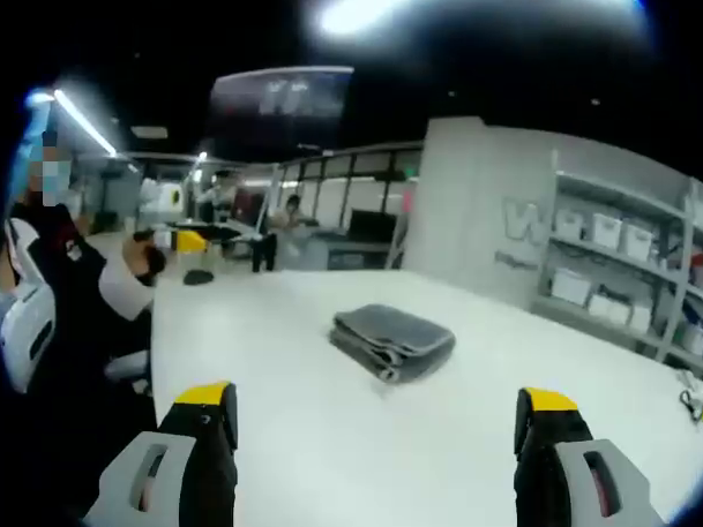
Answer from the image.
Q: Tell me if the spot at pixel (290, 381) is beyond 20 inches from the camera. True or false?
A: False
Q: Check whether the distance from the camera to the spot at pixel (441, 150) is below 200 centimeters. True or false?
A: False
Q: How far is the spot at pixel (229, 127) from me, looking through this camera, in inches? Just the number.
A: 29
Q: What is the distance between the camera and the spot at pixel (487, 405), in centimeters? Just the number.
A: 28
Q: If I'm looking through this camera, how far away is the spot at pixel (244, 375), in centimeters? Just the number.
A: 29
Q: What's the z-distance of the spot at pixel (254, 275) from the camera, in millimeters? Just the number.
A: 793
